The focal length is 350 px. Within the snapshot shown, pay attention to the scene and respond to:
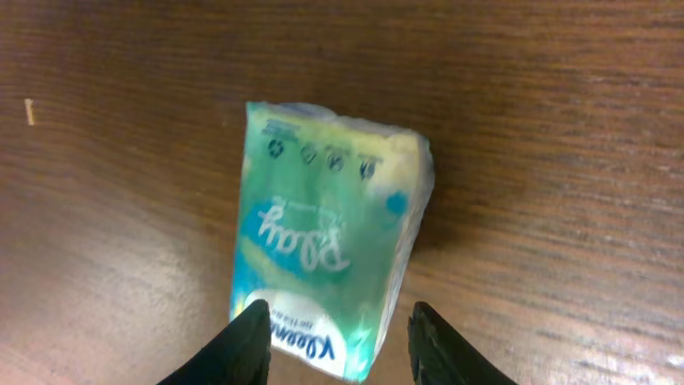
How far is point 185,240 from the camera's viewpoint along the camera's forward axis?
15.8cm

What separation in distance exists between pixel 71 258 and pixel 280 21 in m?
0.183

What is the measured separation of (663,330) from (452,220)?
61 millimetres

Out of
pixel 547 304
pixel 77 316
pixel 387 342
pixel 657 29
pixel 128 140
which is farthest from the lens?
pixel 77 316

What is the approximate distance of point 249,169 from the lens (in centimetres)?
10.0

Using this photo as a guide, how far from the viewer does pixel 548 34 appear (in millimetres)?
90

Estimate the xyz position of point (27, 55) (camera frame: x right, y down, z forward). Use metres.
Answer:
(-0.162, -0.071, 0.179)

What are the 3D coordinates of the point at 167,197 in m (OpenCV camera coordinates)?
(-0.078, 0.003, 0.157)

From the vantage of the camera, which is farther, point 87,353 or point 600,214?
point 87,353

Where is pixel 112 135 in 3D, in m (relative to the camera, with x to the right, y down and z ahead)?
(-0.108, -0.027, 0.164)

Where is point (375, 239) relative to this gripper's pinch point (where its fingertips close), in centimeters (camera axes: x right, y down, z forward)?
(1.0, -2.3, -0.6)

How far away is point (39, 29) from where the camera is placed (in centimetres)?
17.1

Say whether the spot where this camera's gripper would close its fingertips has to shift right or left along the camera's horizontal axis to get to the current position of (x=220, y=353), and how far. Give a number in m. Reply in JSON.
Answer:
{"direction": "left", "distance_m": 0.022}

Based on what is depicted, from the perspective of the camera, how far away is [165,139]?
0.151m

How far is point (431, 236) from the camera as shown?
4.43 inches

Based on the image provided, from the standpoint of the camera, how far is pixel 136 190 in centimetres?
16.5

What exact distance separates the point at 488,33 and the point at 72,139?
0.198 m

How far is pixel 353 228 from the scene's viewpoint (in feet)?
0.294

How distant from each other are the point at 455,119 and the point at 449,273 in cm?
4.9

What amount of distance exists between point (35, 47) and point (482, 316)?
0.782 ft

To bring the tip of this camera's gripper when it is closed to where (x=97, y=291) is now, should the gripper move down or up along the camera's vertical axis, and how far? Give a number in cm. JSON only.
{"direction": "down", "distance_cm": 2.2}

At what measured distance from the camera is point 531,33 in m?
0.092

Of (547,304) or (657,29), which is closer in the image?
(657,29)

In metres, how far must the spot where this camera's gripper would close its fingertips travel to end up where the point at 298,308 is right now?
0.012

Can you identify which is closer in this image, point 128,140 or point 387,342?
point 387,342

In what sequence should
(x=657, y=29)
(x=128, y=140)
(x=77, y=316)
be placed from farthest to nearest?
(x=77, y=316), (x=128, y=140), (x=657, y=29)

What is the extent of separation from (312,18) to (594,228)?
106 mm
